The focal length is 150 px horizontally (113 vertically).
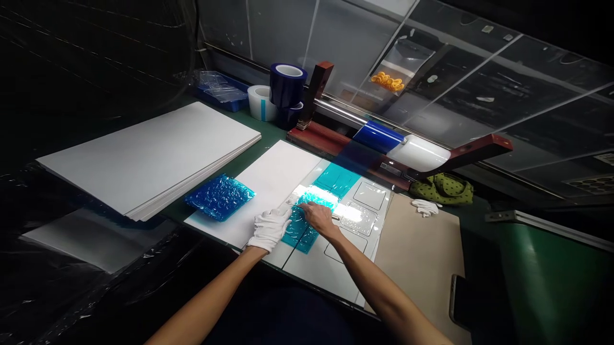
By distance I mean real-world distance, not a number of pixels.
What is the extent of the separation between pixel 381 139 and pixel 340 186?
0.262 metres

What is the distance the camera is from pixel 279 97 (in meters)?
0.549

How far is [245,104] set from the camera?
27.61 inches

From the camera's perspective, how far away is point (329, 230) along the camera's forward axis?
14.31 inches

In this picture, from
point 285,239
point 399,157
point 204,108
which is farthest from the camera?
point 204,108

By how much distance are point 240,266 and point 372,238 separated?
1.347 feet

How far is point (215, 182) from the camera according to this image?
17.33 inches

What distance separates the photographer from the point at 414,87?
42.6 centimetres

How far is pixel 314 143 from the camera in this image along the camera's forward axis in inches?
23.96

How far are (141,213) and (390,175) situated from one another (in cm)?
82.6

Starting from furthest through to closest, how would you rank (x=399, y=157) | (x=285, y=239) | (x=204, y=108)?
1. (x=204, y=108)
2. (x=399, y=157)
3. (x=285, y=239)

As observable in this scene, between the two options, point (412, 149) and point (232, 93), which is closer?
point (412, 149)

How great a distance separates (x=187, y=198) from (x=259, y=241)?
25.3cm

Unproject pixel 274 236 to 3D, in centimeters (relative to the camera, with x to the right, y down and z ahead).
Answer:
(-7.6, 21.5, 37.5)

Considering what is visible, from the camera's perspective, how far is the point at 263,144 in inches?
24.03

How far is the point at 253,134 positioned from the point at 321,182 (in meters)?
0.366

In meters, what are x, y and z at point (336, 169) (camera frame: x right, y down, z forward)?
(0.128, -0.015, 0.593)

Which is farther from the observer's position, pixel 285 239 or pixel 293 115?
pixel 293 115

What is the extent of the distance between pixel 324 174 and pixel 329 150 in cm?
13.2

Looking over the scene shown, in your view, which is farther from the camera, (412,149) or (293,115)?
(293,115)

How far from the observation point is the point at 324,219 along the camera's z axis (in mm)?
387

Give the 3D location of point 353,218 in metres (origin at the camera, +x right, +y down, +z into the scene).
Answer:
(0.435, 0.538, 1.305)

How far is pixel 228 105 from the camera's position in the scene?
0.640m
